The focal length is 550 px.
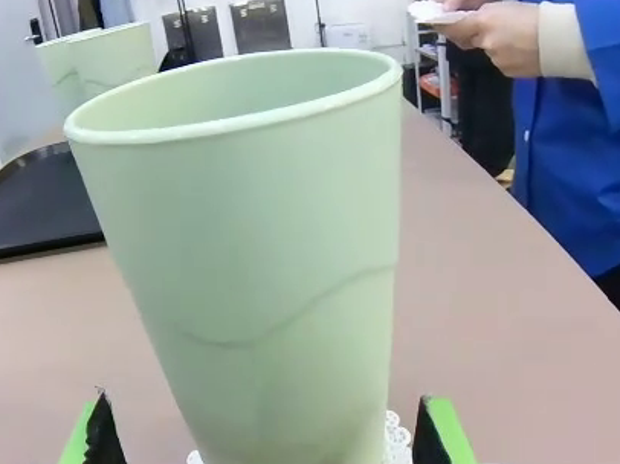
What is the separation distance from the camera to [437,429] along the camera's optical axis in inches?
4.58

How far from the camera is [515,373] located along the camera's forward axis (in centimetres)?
24.7

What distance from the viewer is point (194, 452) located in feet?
0.747

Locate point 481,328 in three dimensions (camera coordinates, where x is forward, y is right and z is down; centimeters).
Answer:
(28.0, 9.1, 5.0)

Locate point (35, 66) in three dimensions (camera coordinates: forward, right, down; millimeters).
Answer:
(3874, -2133, -1339)

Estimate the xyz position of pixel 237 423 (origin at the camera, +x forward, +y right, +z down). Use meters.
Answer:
(0.149, -0.020, 0.054)

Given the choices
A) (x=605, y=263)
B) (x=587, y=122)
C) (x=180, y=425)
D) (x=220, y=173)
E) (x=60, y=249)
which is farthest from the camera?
(x=605, y=263)

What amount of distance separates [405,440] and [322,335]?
0.113m

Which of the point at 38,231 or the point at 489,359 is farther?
the point at 38,231

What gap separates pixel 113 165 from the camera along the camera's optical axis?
0.107 metres

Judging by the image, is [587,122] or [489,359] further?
[587,122]

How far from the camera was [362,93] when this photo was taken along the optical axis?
113 millimetres

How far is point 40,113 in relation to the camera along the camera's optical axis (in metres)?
4.027

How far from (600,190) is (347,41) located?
3909 millimetres

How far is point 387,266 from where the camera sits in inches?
5.68

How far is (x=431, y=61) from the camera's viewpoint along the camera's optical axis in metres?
3.467

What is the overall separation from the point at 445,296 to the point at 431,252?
53 mm

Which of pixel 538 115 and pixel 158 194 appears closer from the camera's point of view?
pixel 158 194

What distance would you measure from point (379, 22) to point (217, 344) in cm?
443.7

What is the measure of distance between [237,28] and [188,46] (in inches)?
15.75

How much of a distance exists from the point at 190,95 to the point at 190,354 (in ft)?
0.279

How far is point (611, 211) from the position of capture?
51.1cm

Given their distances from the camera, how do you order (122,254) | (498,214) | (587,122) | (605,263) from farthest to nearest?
(605,263) → (587,122) → (498,214) → (122,254)
